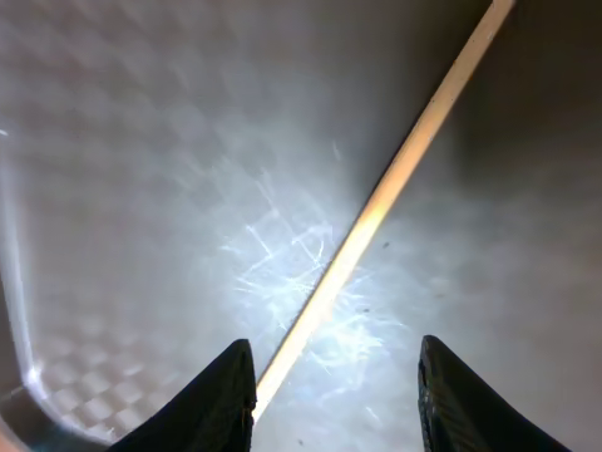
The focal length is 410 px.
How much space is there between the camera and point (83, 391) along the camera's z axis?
0.677 ft

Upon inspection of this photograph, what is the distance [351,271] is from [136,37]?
0.355 ft

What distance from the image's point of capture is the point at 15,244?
18.2 centimetres

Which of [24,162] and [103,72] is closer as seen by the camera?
[103,72]

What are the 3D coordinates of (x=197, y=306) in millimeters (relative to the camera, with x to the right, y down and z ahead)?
(-42, 33, 171)

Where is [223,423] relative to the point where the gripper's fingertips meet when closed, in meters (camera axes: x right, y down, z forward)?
(-0.020, 0.000, -0.023)

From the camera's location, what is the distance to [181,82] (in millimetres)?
140

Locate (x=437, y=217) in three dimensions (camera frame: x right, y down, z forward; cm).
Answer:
(4.5, -0.3, 13.3)

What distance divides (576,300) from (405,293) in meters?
0.057

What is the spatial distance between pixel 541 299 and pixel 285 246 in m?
0.091

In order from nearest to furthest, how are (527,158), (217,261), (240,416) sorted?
(240,416) < (527,158) < (217,261)

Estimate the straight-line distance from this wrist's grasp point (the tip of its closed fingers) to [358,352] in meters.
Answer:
0.067

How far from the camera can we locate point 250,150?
142mm

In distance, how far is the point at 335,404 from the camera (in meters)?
0.170

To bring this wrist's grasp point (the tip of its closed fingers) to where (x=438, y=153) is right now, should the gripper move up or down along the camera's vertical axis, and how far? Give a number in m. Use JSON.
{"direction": "up", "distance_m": 0.057}

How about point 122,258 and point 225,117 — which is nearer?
point 225,117

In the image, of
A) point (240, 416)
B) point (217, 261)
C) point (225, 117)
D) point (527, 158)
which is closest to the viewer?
point (240, 416)

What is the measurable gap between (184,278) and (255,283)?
30mm

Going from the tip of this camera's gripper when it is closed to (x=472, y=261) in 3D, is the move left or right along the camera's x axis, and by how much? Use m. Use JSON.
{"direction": "right", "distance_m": 0.052}

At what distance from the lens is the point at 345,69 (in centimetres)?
12.4

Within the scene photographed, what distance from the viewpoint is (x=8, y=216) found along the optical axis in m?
0.177

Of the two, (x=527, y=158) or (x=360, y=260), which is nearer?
(x=527, y=158)

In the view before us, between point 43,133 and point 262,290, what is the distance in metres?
0.103

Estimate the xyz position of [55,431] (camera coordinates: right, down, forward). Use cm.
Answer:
(-12.8, 10.8, 22.1)

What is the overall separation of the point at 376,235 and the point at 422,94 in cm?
4.8

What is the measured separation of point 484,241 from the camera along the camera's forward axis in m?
0.131

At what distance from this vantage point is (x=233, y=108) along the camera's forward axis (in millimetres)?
138
